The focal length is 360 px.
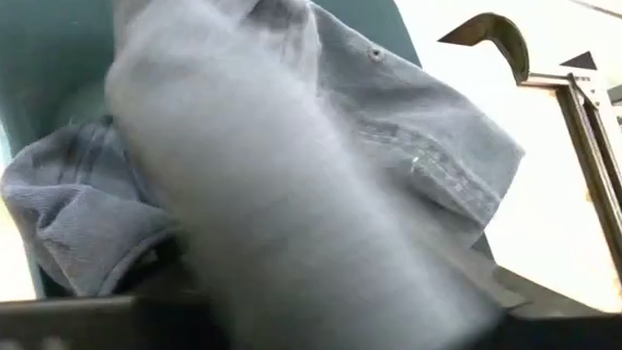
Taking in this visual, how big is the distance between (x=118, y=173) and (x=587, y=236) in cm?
56.4

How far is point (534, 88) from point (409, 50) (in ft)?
1.327

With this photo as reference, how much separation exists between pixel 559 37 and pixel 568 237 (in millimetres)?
2351

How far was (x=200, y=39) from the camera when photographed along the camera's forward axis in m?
0.081

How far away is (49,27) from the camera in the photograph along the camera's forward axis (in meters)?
0.147

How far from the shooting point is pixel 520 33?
41.7cm

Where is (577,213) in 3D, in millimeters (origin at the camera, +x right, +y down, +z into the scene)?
(353, 52, 468)

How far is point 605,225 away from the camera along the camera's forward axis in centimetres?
49.8

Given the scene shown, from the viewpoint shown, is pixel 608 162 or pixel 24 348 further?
pixel 608 162

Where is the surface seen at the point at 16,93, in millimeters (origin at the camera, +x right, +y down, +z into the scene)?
(-124, -34, 146)

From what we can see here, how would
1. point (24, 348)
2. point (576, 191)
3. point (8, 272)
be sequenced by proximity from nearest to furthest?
point (24, 348)
point (8, 272)
point (576, 191)

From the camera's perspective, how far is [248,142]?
0.068 m

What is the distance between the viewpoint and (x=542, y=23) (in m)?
2.152

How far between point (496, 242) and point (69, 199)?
0.384 metres

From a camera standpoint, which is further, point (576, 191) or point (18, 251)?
point (576, 191)

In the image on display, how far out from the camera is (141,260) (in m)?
0.080

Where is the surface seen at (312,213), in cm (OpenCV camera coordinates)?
(0.0, 0.7, 6.1)

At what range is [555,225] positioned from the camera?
43.5cm

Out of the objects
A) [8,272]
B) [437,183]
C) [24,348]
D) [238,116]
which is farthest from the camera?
[8,272]

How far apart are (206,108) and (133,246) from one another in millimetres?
37

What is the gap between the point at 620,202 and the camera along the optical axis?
0.514 meters

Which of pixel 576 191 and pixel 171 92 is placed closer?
pixel 171 92

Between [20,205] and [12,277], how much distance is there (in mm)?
117
